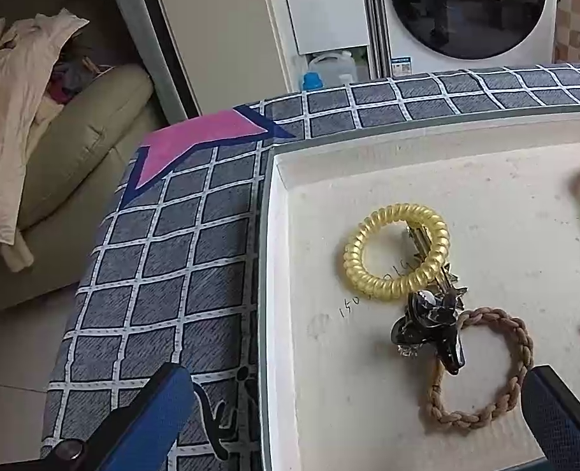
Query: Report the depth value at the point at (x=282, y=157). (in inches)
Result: It's 10.3 inches away.
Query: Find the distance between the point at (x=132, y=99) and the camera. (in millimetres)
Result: The point at (x=132, y=99) sits about 860 millimetres away.
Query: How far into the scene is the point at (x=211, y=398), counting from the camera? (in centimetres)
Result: The camera is 18.5 centimetres from the point at (x=211, y=398).
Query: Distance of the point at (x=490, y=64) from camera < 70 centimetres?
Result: No.
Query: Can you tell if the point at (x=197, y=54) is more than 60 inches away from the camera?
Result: No.
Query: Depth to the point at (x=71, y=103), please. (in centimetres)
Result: Close to 80.4 centimetres.
